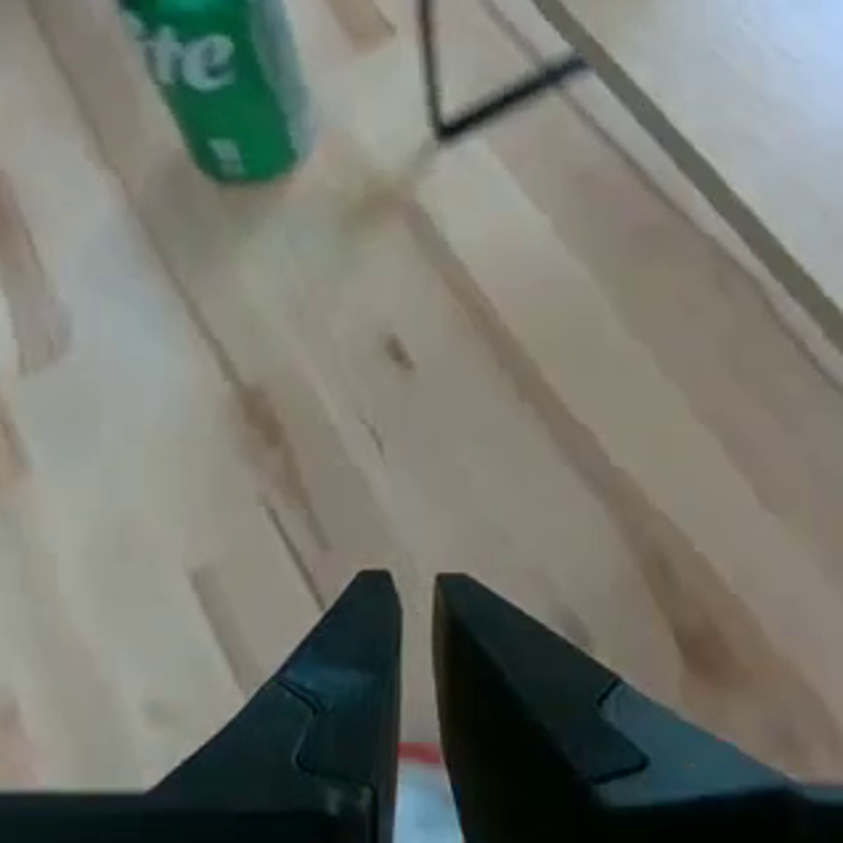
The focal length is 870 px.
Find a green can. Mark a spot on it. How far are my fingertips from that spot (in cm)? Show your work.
Where the fingertips would meet: pixel (439, 621), depth ~ 10.9 cm
Green can: pixel (216, 43), depth ~ 34.3 cm
Ahead = object depth - fingertip depth = 34.3 - 10.9 = 23.4 cm
Right of the fingertips ~ -6.6 cm
Down from the fingertips ~ -19.1 cm
Total distance = sqrt(ahead**2 + right**2 + down**2) = sqrt(23.4**2 + (-6.6)**2 + (-19.1)**2) = 30.9 cm
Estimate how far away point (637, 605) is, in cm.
33.5
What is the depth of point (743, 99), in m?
0.23
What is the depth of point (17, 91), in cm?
48.2
